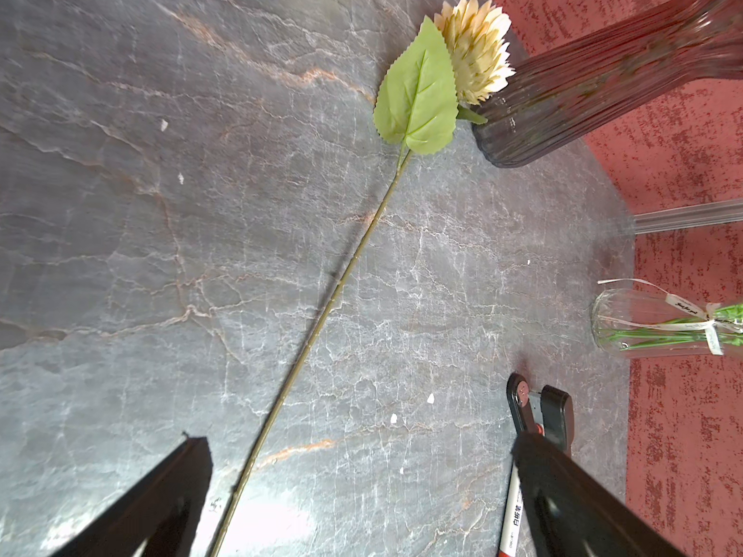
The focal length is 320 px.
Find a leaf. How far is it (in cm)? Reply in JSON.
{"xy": [416, 99], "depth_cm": 27.3}
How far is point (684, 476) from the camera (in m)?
0.60
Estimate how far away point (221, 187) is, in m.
0.20
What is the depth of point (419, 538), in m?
0.29
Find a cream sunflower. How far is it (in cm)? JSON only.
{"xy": [473, 28], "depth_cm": 28.0}
